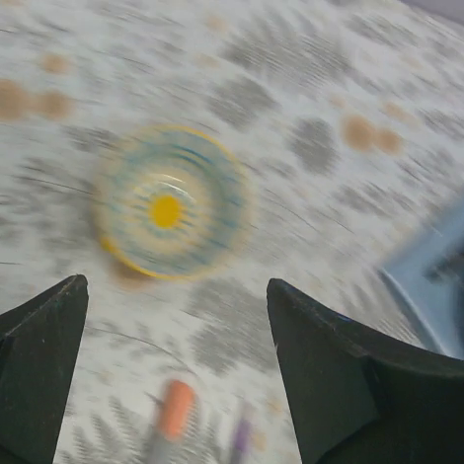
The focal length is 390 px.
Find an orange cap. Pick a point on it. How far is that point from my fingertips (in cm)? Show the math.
Where the fingertips would meet: at (176, 287), depth ~ 14.9 cm
Orange cap: at (180, 395), depth ~ 32.5 cm
Forward = object depth - fingertip depth = 32.5 - 14.9 = 17.6 cm
Right of the fingertips ~ 0.2 cm
Down from the fingertips ~ 11.2 cm
Straight-line distance = sqrt(forward**2 + right**2 + down**2) = sqrt(17.6**2 + 0.2**2 + 11.2**2) = 20.9 cm
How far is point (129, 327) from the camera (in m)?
0.339
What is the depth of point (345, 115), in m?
0.419
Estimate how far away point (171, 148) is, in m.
0.324
